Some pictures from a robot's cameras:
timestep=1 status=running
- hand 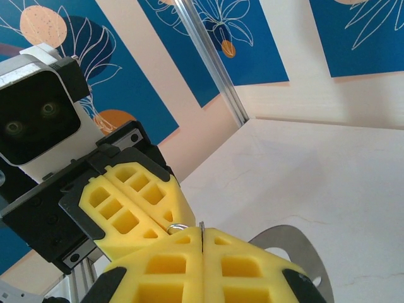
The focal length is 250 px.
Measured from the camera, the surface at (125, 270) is 6.3 cm away.
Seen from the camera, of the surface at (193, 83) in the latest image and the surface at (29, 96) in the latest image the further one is the surface at (193, 83) in the latest image.
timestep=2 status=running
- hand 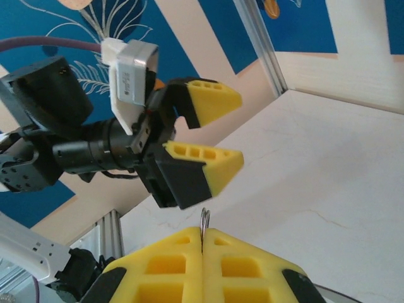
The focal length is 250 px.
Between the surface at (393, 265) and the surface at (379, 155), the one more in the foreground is the surface at (393, 265).
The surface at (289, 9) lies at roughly 63.1 cm from the camera.
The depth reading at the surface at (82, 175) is 29.1 cm.
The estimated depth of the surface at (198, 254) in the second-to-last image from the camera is 7.1 cm.
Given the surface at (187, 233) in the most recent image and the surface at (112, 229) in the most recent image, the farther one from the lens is the surface at (112, 229) in the most recent image.
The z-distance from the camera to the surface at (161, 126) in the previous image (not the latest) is 82.2 cm.
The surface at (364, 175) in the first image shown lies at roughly 48.7 cm from the camera.
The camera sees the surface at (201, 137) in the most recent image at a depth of 86.0 cm.
